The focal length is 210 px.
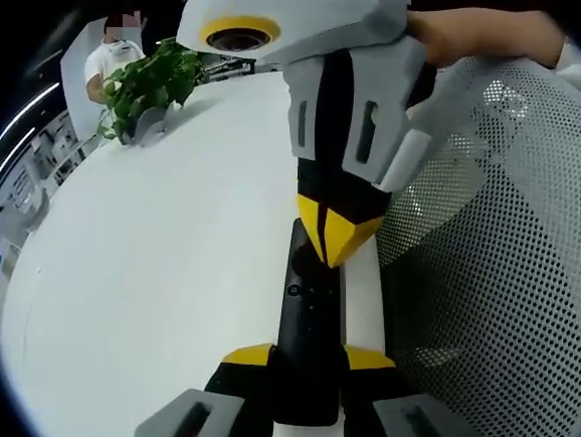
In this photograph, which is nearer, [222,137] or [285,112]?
[222,137]

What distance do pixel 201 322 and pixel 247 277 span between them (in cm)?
5.1

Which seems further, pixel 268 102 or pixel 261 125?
pixel 268 102

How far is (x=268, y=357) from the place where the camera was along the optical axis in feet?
0.25

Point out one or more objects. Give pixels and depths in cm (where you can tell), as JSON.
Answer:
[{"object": "potted plant", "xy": [148, 87]}, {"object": "white table", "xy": [158, 243], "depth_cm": 19.2}]

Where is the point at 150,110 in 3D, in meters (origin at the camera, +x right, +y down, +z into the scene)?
(-0.351, -0.275, 0.392)

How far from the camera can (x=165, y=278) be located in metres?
0.16

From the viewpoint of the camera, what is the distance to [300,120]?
0.364ft

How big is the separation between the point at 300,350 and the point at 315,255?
68mm

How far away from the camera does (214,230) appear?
0.646 feet

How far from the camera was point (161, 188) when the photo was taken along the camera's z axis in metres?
0.27

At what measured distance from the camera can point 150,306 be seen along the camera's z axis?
0.14 metres

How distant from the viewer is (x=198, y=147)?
34.7 cm

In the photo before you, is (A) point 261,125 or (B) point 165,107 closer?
(A) point 261,125

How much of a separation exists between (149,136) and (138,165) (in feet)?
0.45

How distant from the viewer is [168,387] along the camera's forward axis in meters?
0.10

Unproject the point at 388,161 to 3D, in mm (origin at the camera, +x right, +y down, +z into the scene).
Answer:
(37, -22, 73)

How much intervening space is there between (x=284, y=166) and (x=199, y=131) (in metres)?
0.28
